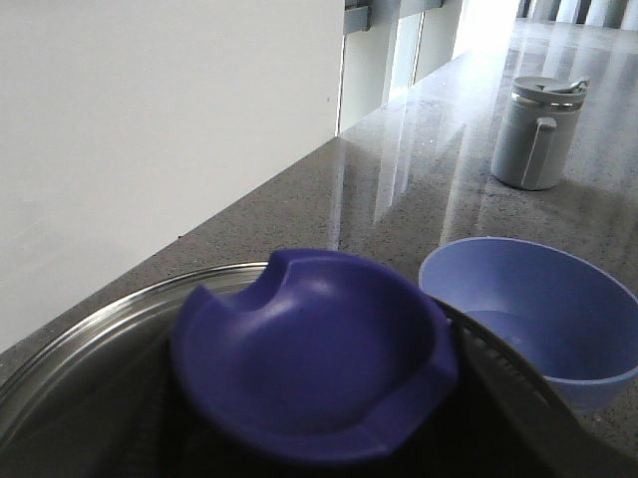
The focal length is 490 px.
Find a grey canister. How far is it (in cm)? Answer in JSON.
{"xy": [543, 105], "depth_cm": 57.4}
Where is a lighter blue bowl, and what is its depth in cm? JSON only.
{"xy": [559, 309], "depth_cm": 37.9}
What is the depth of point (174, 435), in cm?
8.2
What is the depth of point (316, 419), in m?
0.089
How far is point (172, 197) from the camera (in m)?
0.453
